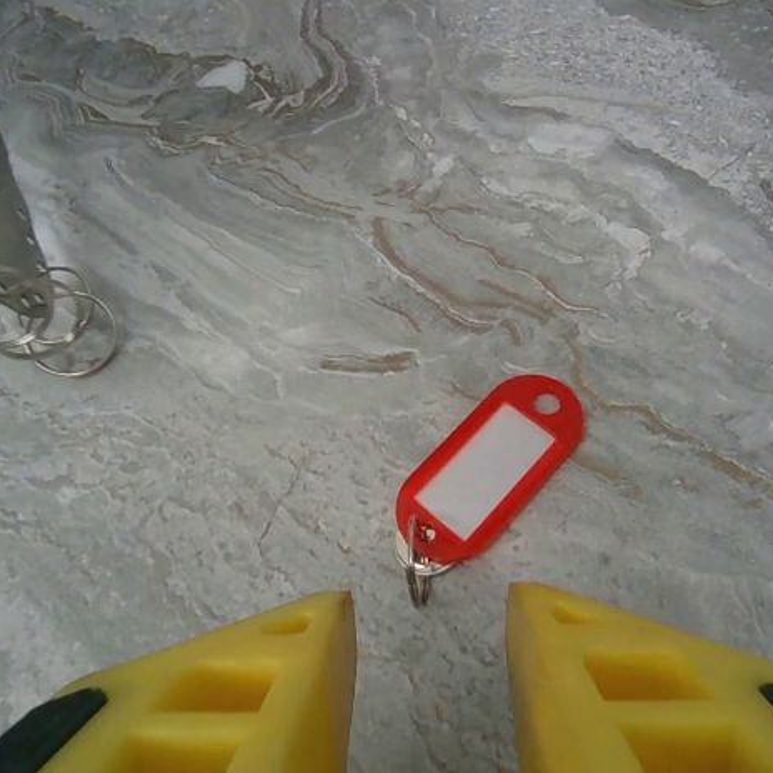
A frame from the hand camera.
**Question:** From the wrist camera, does the key tag at x=488, y=468 show up left or right of the gripper? Reply in plain English.
**Answer:** I'm going with right.

**Question:** How far ahead of the fingertips, in the direction they point, is the key tag at x=488, y=468? A rough figure will do. Reply in plain English.
**Answer:** 0.05 meters in the pointing direction.

